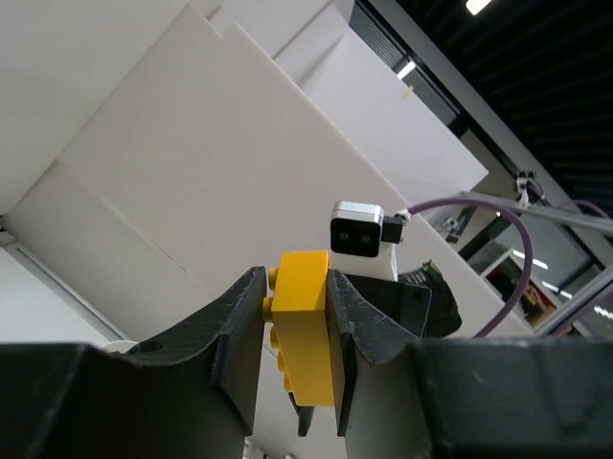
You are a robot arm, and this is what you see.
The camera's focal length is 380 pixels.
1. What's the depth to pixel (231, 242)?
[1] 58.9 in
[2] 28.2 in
2
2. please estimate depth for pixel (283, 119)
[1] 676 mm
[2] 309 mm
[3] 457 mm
1
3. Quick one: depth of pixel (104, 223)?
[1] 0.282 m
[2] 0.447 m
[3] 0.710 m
3
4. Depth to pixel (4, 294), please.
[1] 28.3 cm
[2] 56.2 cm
2
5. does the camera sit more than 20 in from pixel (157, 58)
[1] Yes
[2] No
1
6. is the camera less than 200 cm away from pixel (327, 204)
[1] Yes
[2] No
1
